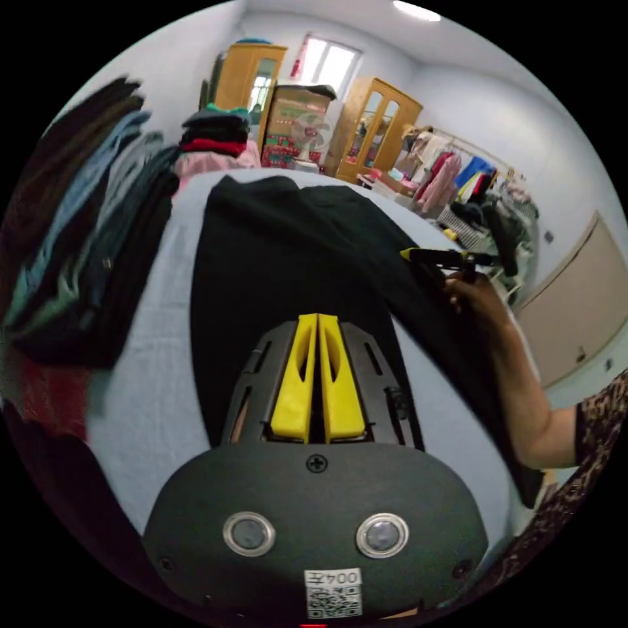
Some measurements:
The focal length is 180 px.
Prompt: The surface at 259,320: more than 90 mm from the lens or not? Reply YES or NO.
Response: YES

Prompt: I want to know how far the surface at 390,193 is from the camera. Use millimeters.
Response: 2003 mm

Prompt: From where the camera sits, does the surface at 447,390 lie nearer than the surface at 172,449? Reply YES or NO.
Response: NO

Prompt: What is the Euclidean distance between the surface at 172,449 and the surface at 277,157? Use millimeters.
Response: 3076 mm

Prompt: Is the surface at 277,157 located more distant from the camera compared to the surface at 205,413? Reply YES or NO.
Response: YES

Prompt: Looking at this photo, what's the depth of the surface at 319,189? Use millimeters.
Response: 448 mm

Prompt: Find the distance between the surface at 205,413 and the surface at 390,193. Use millimeters.
Response: 2786 mm

Prompt: From the surface at 319,189, how far is the surface at 447,390? Use millimeters.
Response: 560 mm

